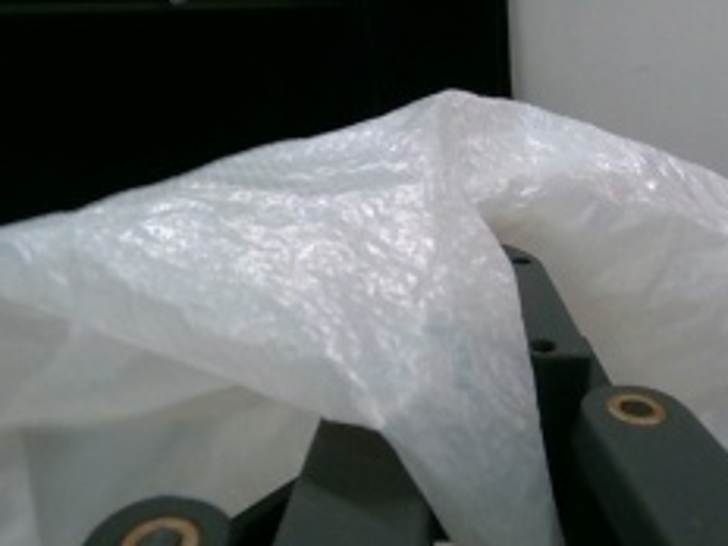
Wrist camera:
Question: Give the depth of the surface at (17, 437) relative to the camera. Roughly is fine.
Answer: 4 inches

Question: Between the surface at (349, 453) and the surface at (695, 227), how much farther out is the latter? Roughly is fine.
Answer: 2 inches

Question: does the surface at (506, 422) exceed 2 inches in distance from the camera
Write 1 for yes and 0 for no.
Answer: 1

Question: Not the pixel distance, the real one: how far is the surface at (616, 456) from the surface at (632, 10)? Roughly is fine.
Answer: 73 inches

